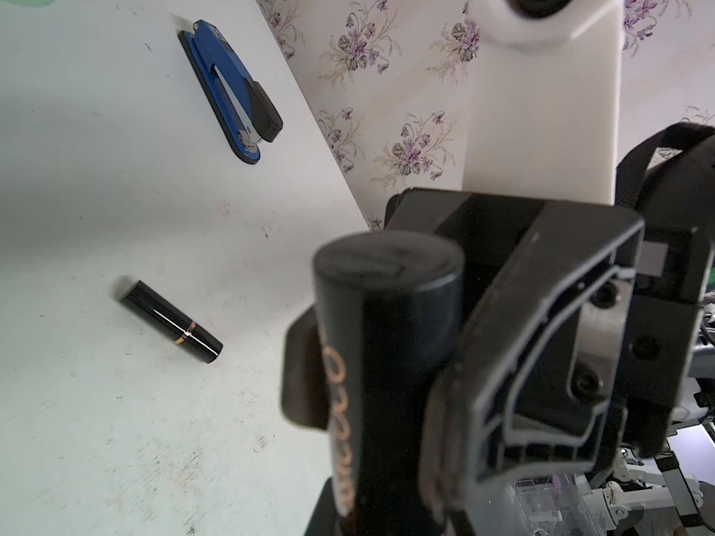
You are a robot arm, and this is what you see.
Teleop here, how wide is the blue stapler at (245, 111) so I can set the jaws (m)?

0.057m.

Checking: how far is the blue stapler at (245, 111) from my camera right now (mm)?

444mm.

